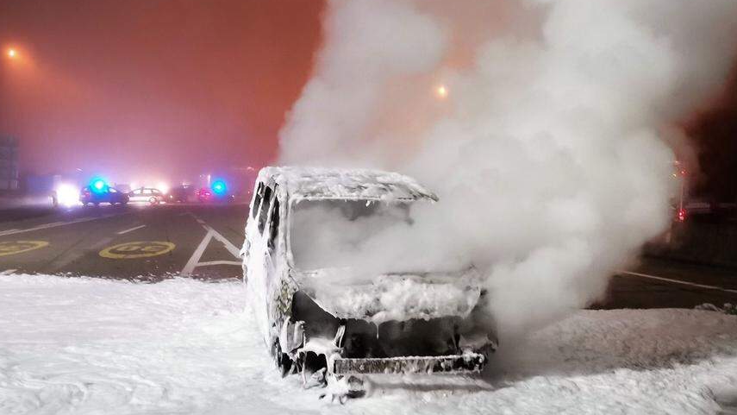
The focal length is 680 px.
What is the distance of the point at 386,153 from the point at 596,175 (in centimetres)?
571

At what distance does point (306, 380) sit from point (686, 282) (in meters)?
10.2

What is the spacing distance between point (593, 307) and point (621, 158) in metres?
3.28

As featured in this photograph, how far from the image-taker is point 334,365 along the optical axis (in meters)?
5.27

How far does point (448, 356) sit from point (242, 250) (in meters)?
4.04

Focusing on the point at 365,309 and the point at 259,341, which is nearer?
the point at 365,309

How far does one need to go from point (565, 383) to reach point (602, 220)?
2031 mm

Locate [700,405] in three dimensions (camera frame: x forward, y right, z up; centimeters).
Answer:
(545, 268, -160)

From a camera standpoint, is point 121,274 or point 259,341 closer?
point 259,341

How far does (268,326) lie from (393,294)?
1.45 m

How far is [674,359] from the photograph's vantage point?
686 centimetres

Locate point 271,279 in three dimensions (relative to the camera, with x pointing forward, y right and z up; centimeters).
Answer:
(620, -88, -66)

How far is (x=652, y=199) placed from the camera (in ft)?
24.2

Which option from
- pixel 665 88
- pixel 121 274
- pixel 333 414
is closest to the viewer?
pixel 333 414

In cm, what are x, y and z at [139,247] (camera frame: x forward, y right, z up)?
(1653, -554, -95)

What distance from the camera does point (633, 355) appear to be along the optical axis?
22.7 feet

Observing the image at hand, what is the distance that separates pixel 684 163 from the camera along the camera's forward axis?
19.6 metres

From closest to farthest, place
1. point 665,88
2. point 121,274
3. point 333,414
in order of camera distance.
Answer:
1. point 333,414
2. point 665,88
3. point 121,274

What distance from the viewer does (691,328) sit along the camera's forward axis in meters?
8.36

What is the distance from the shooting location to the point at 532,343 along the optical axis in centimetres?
724

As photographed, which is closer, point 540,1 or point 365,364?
point 365,364

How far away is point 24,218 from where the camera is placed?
1058 inches

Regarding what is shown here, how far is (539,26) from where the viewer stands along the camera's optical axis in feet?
25.7
